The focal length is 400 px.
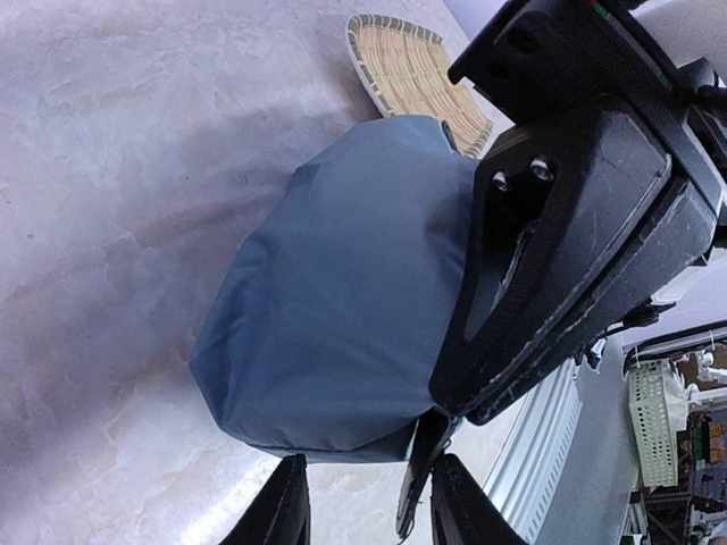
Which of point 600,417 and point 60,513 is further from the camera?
point 600,417

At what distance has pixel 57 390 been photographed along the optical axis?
0.130 m

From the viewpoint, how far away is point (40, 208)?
0.141 metres

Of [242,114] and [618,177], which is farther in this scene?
[242,114]

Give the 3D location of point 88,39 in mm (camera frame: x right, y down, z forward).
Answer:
(-162, -137, 168)

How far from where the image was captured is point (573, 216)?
0.072 meters

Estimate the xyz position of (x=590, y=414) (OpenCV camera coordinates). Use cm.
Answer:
(33.4, 21.0, 50.7)

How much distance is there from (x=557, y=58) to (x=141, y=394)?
0.635ft

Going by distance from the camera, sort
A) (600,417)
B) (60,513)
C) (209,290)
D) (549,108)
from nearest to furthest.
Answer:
(549,108) → (60,513) → (209,290) → (600,417)

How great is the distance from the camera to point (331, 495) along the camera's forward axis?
8.10 inches

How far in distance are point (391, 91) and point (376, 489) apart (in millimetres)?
328

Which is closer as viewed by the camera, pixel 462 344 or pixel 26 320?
pixel 462 344

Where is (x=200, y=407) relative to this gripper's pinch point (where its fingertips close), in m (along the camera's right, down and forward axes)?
(-0.079, 0.013, 0.079)

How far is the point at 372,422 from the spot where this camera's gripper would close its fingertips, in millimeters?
13

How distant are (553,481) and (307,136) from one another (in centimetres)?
43.7

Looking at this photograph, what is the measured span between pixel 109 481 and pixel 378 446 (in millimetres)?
125

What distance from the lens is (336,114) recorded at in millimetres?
297

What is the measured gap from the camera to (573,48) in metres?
0.067

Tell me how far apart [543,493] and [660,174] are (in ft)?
1.366

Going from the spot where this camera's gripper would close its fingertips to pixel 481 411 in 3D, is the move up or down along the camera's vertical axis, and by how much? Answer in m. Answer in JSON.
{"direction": "up", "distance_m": 0.019}

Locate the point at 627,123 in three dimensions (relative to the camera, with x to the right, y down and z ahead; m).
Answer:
(0.054, -0.031, 0.066)

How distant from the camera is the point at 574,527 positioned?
0.403m

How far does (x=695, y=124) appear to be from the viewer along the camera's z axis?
0.069 metres

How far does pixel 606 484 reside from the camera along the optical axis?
514 millimetres

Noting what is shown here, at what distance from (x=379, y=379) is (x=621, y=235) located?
6.8cm

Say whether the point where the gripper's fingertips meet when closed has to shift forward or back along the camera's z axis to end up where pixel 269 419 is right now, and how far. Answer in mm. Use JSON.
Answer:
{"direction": "forward", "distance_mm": 18}

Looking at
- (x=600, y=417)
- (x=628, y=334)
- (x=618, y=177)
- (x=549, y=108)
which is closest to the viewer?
(x=618, y=177)
